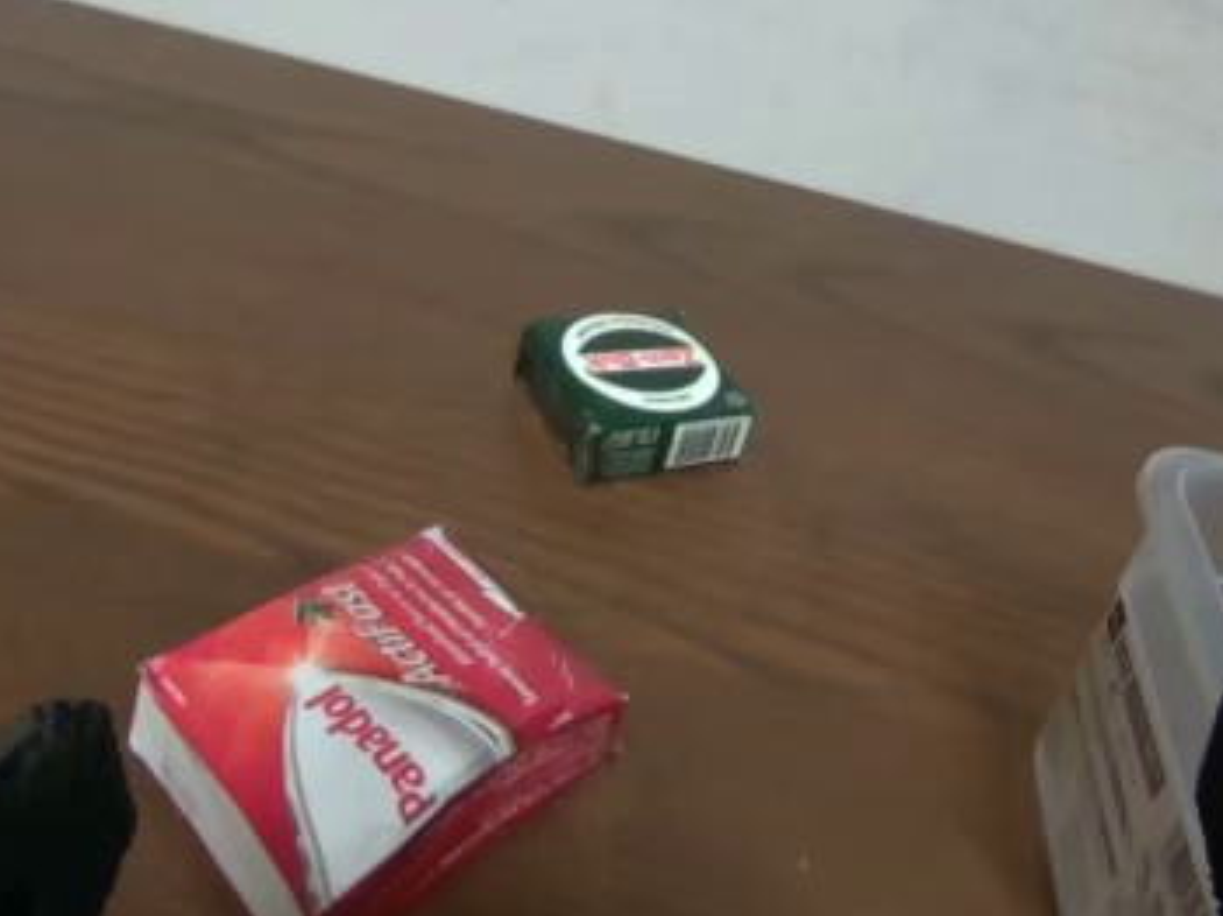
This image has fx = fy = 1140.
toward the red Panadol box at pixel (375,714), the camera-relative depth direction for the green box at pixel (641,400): closer
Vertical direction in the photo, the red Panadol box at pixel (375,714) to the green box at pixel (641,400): up.
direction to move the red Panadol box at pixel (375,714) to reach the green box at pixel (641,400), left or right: right
